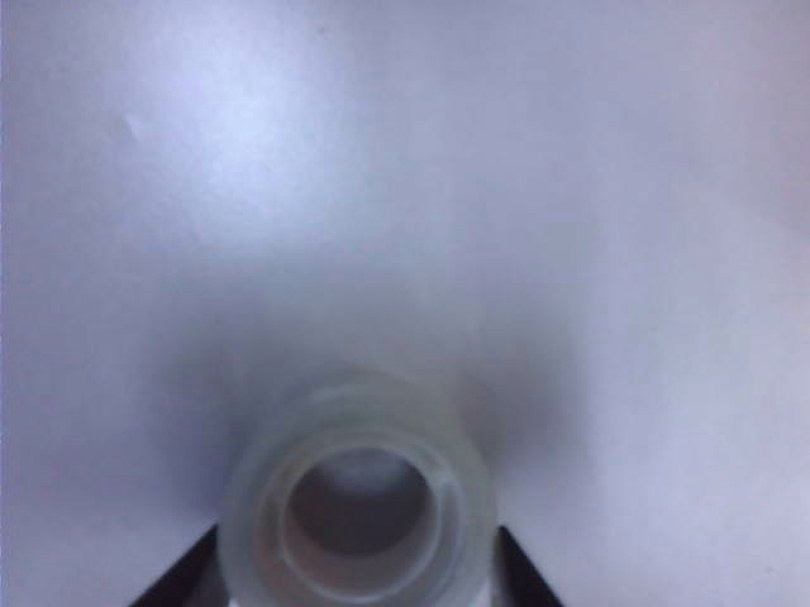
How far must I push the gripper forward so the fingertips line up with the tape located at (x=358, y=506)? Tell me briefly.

Something like 0.011 metres.

